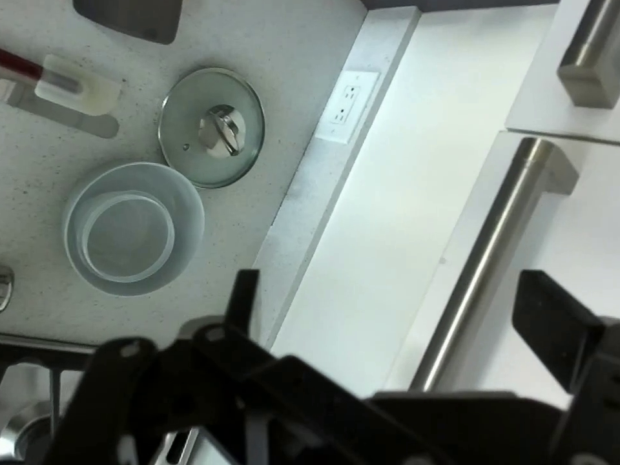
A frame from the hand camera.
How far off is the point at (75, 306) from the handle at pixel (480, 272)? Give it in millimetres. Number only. 590
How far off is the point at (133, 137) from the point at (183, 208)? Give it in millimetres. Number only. 114
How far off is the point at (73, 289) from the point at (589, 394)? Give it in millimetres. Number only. 654
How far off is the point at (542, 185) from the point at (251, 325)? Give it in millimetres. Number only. 137
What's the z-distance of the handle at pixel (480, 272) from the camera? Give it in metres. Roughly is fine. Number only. 0.20
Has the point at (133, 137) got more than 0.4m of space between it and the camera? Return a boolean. true
